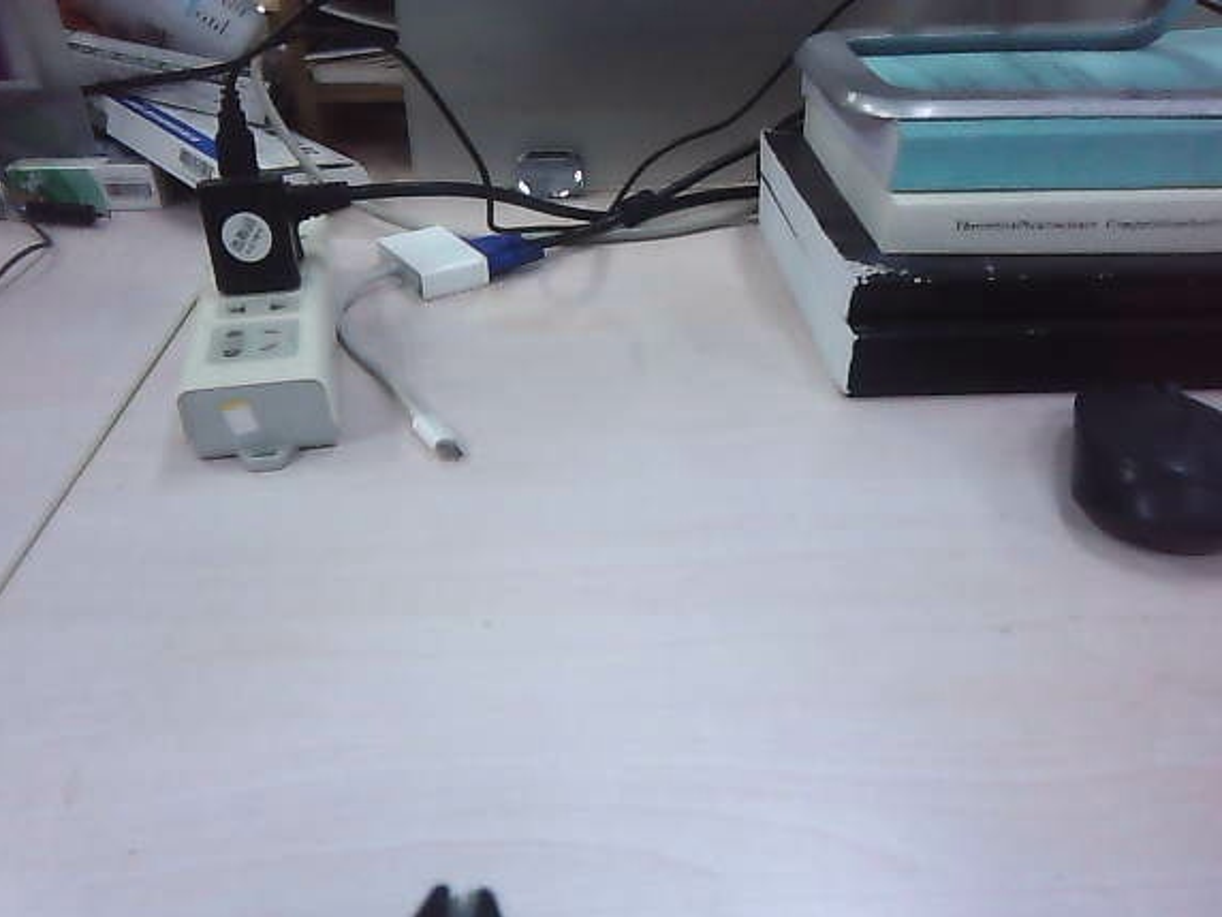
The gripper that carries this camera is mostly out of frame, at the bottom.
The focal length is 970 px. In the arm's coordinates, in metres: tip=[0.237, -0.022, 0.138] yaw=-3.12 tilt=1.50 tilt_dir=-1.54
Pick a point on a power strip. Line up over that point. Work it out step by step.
Power strip: at (253, 353)
Where the gripper would land: below the picture
Error right in the picture ≈ -0.115 m
Error up in the picture ≈ 0.287 m
Picture right, in the arm's axes = (cos(yaw), sin(yaw)) = (cos(-3.12), sin(-3.12)) = (-1.000, -0.022)
Picture up, in the arm's axes = (-sin(yaw), cos(yaw)) = (0.022, -1.000)
Move = error right · picture right + error up · picture up = -0.115 · (-1.000, -0.022) + 0.287 · (0.022, -1.000) = (0.121, -0.284) m
Goal = tip + move = (0.237, -0.022) + (0.121, -0.284) = (0.358, -0.306) m
Length of the move = √(0.121² + (-0.284)²) = 0.309 m
Already lined up (within 0.02 m)? 0.309 ≥ 0.02, so no
